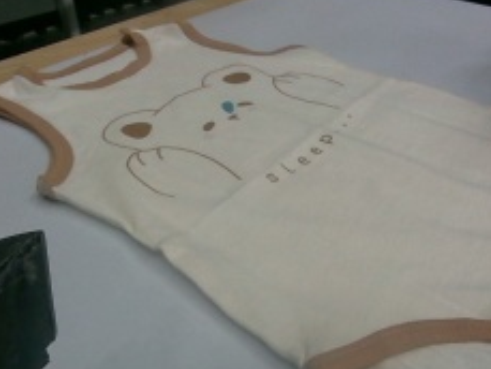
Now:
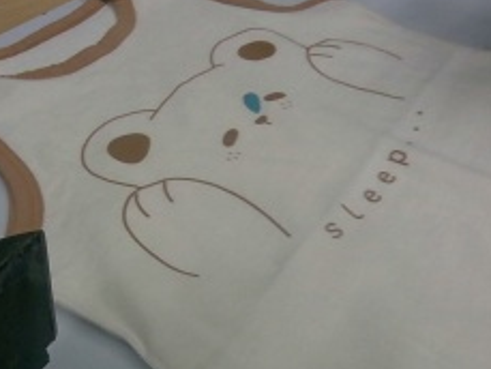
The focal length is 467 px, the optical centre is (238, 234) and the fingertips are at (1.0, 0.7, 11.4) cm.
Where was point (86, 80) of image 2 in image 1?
[111, 91]
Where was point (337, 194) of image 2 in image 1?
[278, 158]
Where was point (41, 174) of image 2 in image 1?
[74, 142]
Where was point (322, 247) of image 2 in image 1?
[262, 186]
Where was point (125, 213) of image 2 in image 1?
[129, 162]
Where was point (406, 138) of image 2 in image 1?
[335, 129]
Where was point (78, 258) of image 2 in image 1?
[94, 184]
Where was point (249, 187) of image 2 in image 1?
[217, 153]
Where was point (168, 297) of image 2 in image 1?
[152, 205]
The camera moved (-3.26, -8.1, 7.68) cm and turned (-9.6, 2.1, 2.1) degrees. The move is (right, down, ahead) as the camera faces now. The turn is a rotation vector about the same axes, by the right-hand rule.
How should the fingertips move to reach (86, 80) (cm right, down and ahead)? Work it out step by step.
In image 1: (111, 91)
Lens distortion: small
Corrected for the turn = (111, 91) rotated by (9.6, -2.1, -2.1) degrees = (76, 3)
Parallax in y = 3 − 80 = -77 px
Pixels from centre = 3 − 234 = -231 px
Depth = (focal length × move down − pixels from centre × move ahead) ÷ parallax = (467 × (-8.1) − (-231) × 7.68) ÷ (-77) = (-3782.7 − (-1774.08)) ÷ (-77) = -2008.62 ÷ (-77) = 26.1 cm
Right of the camera = (x − centre x) × depth ÷ focal length = (86 − 238) × 26.1 ÷ 467 = -8.5 cm
Down from the camera = (y − centre y) × depth ÷ focal length = (80 − 234) × 26.1 ÷ 467 = -8.6 cm
Offset = (right, down, depth) − fingertips = (-8.5, -8.6, 26.1) − (1.0, 0.7, 11.4) = (-9.5, -9.3, 14.7) cm
If I closed now, would that point be between the fingertips? no
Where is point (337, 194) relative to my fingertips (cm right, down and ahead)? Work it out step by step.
In image 1: (278, 158)
Lens distortion: small
Corrected for the turn = (278, 158) rotated by (9.6, -2.1, -2.1) degrees = (258, 74)
Parallax in y = 74 − 194 = -120 px
Pixels from centre = 74 − 234 = -160 px
Depth = (focal length × move down − pixels from centre × move ahead) ÷ parallax = (467 × (-8.1) − (-160) × 7.68) ÷ (-120) = (-3782.7 − (-1228.8)) ÷ (-120) = -2553.9 ÷ (-120) = 21.3 cm
Right of the camera = (x − centre x) × depth ÷ focal length = (337 − 238) × 21.3 ÷ 467 = 4.5 cm
Down from the camera = (y − centre y) × depth ÷ focal length = (194 − 234) × 21.3 ÷ 467 = -1.8 cm
Offset = (right, down, depth) − fingertips = (4.5, -1.8, 21.3) − (1.0, 0.7, 11.4) = (3.5, -2.5, 9.9) cm
If I closed now, would that point be between the fingertips? no
